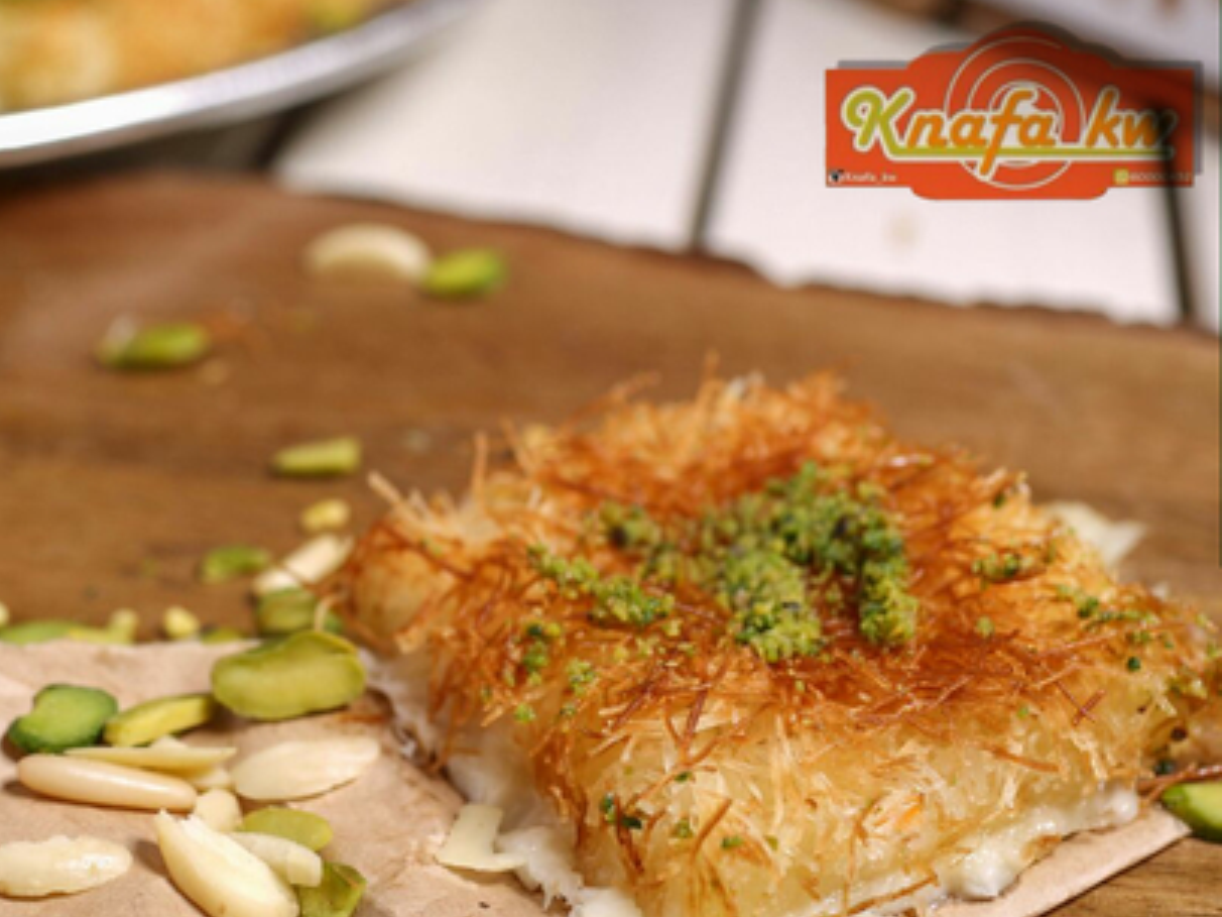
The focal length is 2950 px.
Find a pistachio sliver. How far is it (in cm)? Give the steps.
Position in the image: (288, 676)
Endpoints: (213, 688), (364, 670)
Apparent size = sqrt((364 - 213)^2 + (688 - 670)^2) = 152 px
Physical size: about 1.6 cm
Distance = focal length * physical size / apparent size = 2950 * 1.6 / 152 = 31.1 cm
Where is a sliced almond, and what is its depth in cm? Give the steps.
Position in the image: (104, 785)
Endpoints: (16, 770), (195, 800)
Apparent size = sqrt((195 - 16)^2 + (800 - 770)^2) = 181 px
Physical size: about 1.9 cm
Distance = focal length * physical size / apparent size = 2950 * 1.9 / 181 = 31.0 cm
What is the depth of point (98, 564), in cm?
35.0
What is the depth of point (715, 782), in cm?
28.8
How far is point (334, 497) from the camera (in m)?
0.360
